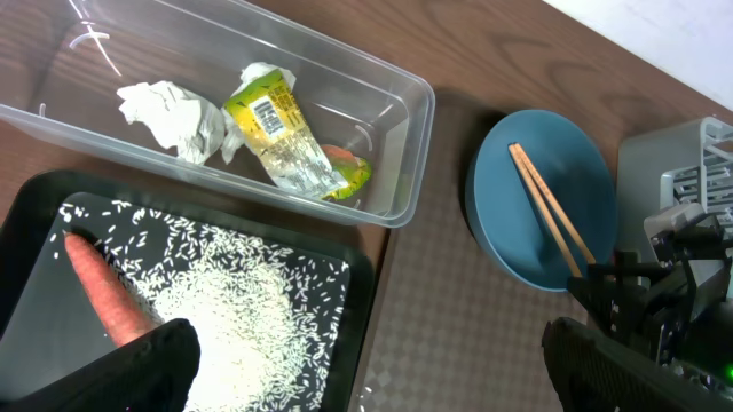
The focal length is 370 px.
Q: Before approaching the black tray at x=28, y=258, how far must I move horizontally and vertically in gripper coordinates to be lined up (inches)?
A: Left by 10.3 in and down by 3.4 in.
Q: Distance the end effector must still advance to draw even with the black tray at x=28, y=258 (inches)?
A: ~6.5 in.
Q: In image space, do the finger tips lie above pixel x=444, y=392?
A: Yes.
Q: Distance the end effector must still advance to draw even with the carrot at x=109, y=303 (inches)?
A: ~5.8 in.
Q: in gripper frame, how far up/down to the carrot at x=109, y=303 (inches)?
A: Down by 4.6 in.
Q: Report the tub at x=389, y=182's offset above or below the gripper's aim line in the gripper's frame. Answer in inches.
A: Down by 2.4 in.
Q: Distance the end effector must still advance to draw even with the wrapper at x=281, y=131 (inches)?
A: ~9.5 in.
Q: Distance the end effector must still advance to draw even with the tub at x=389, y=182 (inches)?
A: ~9.9 in.
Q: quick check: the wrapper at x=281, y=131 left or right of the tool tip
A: Left.
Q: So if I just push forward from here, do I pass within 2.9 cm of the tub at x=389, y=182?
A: No.
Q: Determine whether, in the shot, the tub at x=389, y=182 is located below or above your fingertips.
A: Above.
